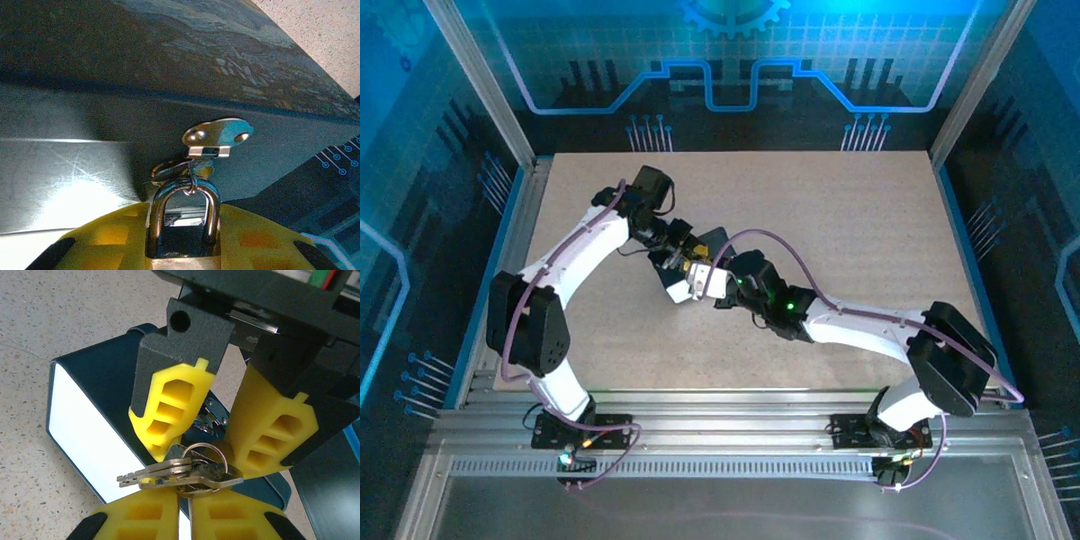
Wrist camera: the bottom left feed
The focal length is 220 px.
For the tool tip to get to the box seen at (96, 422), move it 5.2 cm to the left, 0.6 cm up and 4.5 cm forward.
